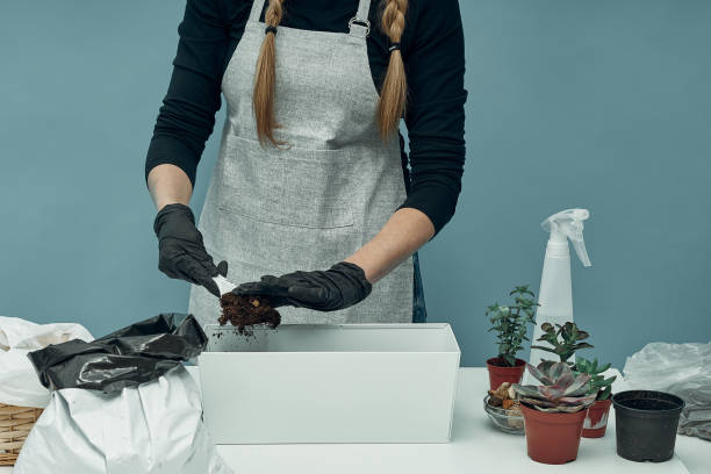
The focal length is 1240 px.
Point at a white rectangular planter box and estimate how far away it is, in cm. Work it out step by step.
Pixel: (331, 385)
Opposite edges: (203, 387), (454, 380)
Apparent size = √((454 − 203)² + (387 − 380)²) = 251 px
Actual size ≈ 35.3 cm
Distance = focal length × actual size / apparent size = 1240 × 35.3 / 251 = 174.4 cm
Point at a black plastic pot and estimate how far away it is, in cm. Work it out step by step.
Pixel: (646, 424)
Opposite edges: (646, 390), (646, 460)
Apparent size = 460 − 390 = 70 px
Actual size ≈ 9.8 cm
Distance = focal length × actual size / apparent size = 1240 × 9.8 / 70 = 173.6 cm
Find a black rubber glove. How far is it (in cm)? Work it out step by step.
Pixel: (313, 288)
Opposite edges: (232, 292), (372, 286)
Apparent size = √((372 − 232)² + (292 − 286)²) = 140 px
Actual size ≈ 20.6 cm
Distance = focal length × actual size / apparent size = 1240 × 20.6 / 140 = 182.5 cm
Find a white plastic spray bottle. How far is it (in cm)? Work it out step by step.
Pixel: (559, 274)
Opposite edges: (531, 381), (573, 209)
Apparent size = √((573 − 531)² + (381 − 209)²) = 177 px
Actual size ≈ 27.8 cm
Distance = focal length × actual size / apparent size = 1240 × 27.8 / 177 = 194.8 cm
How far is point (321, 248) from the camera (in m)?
2.187
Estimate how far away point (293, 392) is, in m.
1.727
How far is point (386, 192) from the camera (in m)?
2.211
